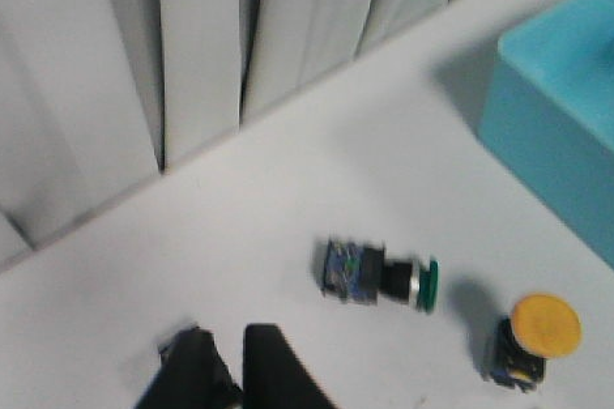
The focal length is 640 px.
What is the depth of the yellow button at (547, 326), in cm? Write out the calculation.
True size ≈ 3.8 cm
Endpoints: (511, 326), (580, 326)
Size in the image = 580 − 511 = 69 px
Depth = focal length × true size / size in the image = 640 × 3.8 / 69 = 35.2 cm
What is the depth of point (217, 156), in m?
0.537
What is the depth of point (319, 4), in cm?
45.5
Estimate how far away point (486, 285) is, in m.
0.467
